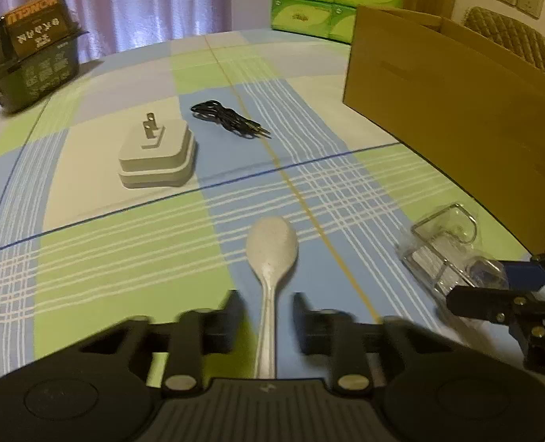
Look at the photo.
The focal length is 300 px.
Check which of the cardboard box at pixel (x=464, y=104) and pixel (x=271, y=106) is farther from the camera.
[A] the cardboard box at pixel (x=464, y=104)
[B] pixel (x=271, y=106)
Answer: B
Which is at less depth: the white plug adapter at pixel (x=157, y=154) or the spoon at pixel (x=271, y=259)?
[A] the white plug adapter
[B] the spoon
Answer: B
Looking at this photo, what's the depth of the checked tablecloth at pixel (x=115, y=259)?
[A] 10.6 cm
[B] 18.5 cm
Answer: B
